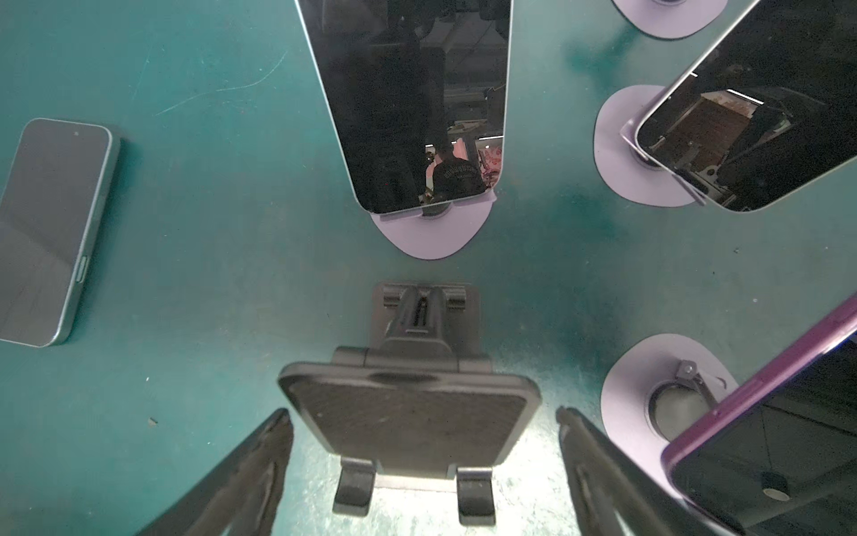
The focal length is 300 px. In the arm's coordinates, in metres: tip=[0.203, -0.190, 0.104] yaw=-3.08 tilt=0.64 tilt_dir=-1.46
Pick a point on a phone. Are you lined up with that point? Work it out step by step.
Phone: pixel (69, 146)
Where the gripper would land, going straight down: (420, 431)
Offset right in the image ≈ -0.256 m
Offset up in the image ≈ 0.147 m
Image right, in the arm's axes = (cos(yaw), sin(yaw)) = (cos(-3.08), sin(-3.08)) = (-0.998, -0.062)
Image up, in the arm's axes = (-sin(yaw), cos(yaw)) = (0.062, -0.998)
Move = offset right × image right + offset up × image up = -0.256 × (-0.998, -0.062) + 0.147 × (0.062, -0.998) = (0.265, -0.131) m
New position = tip + move = (0.203, -0.190) + (0.265, -0.131) = (0.468, -0.321) m
Length of the move = √(0.265² + (-0.131)²) = 0.296 m
Lined up (within 0.02 m)? 0.296 ≥ 0.02, so no
